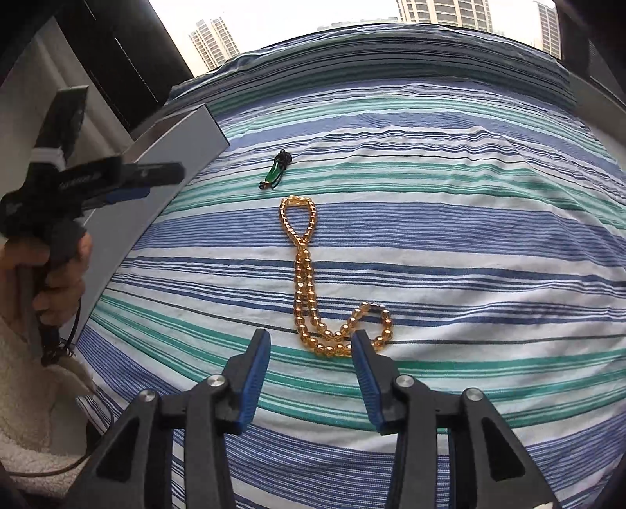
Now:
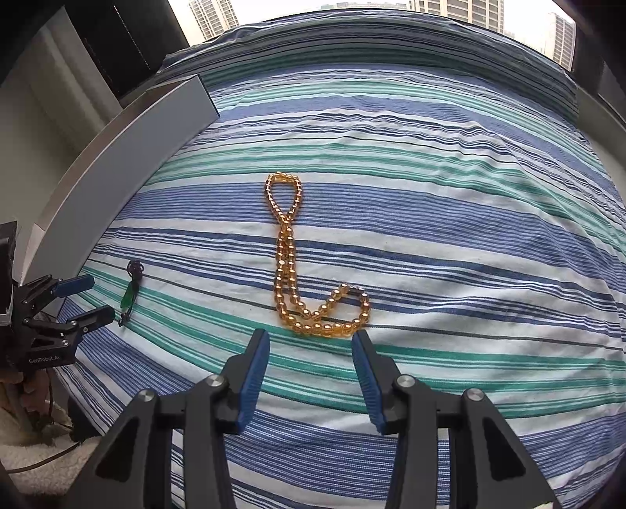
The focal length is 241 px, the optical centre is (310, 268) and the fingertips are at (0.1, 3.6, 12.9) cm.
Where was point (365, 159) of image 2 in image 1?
[376, 176]
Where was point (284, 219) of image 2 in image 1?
[300, 241]
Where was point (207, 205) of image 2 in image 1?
[223, 232]
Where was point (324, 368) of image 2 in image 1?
[348, 389]
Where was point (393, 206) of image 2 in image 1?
[407, 219]
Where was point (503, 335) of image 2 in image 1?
[529, 339]
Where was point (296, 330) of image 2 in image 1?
[318, 352]
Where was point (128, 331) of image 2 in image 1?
[148, 358]
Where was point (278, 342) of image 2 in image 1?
[301, 364]
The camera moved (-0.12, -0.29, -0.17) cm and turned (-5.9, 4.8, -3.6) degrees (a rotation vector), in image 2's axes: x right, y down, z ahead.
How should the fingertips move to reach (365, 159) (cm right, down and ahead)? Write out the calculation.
Match in image 1: (376, 176)
Lens distortion: small
Corrected for the turn = (376, 176) rotated by (5.9, -4.8, 3.6) degrees = (364, 152)
Disparity in y = 152 - 159 = -7 px, too small to triangulate
Depth by eye: about 22.4 cm
Right of the camera: about 5.5 cm
Down from the camera: about -11.1 cm
From the fingertips = (right, down, depth) - fingertips = (5.5, -11.1, 22.4) - (0.1, 3.6, 12.9) = (5.4, -14.7, 9.5) cm
Between the fingers? no
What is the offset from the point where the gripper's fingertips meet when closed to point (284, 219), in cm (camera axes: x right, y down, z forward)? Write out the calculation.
Match in image 1: (300, 241)
Lens distortion: small
Corrected for the turn = (300, 241) rotated by (5.9, -4.8, 3.6) degrees = (282, 214)
Disparity in y = 214 - 219 = -5 px, too small to triangulate
Depth by eye: about 19.8 cm
Right of the camera: about -2.3 cm
Down from the camera: about -4.1 cm
From the fingertips = (right, down, depth) - fingertips = (-2.3, -4.1, 19.8) - (0.1, 3.6, 12.9) = (-2.4, -7.7, 6.9) cm
Between the fingers? no
